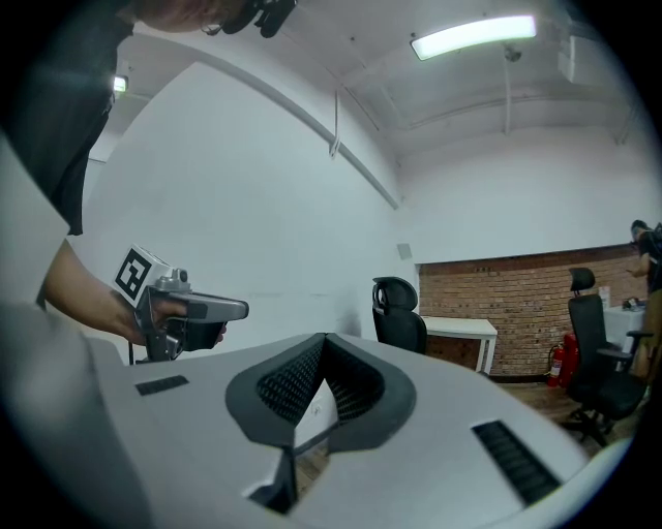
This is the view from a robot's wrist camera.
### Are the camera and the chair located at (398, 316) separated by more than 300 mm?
yes

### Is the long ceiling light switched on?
Yes, it's lit.

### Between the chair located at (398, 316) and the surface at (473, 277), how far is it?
1588 mm

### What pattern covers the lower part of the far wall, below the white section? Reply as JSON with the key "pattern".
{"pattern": "brick"}

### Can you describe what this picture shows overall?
A fisheye view from a gripper shows a white-walled room with office chairs, a white table and people, one of whom is holding a device with a black-and-white marker on it.

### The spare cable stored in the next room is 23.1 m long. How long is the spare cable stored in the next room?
The spare cable is 23.1 m long.

